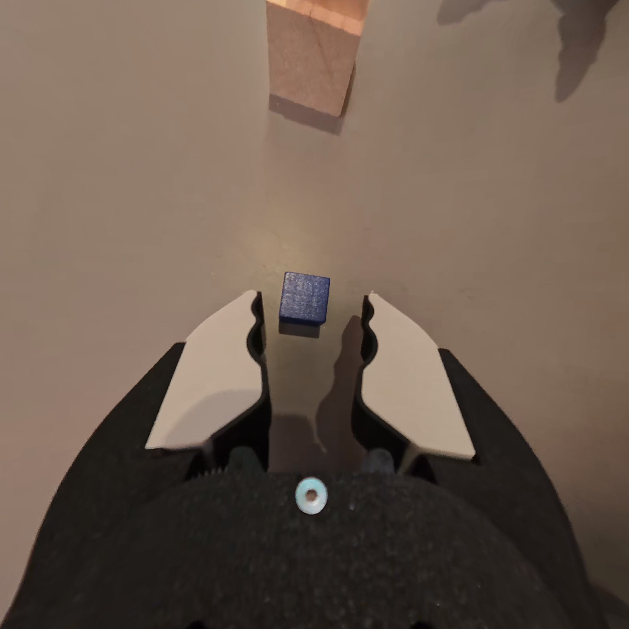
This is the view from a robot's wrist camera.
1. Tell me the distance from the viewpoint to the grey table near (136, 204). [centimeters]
Somewhere near 15.9 cm.
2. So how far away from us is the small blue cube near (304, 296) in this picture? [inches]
Approximately 5.5 in.
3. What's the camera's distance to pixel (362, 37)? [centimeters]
I'd estimate 19.3 cm.
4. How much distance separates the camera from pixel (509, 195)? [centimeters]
The camera is 19.3 cm from pixel (509, 195).
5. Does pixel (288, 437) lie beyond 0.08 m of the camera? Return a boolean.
true
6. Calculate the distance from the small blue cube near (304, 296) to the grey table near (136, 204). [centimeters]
Close to 11.9 cm.
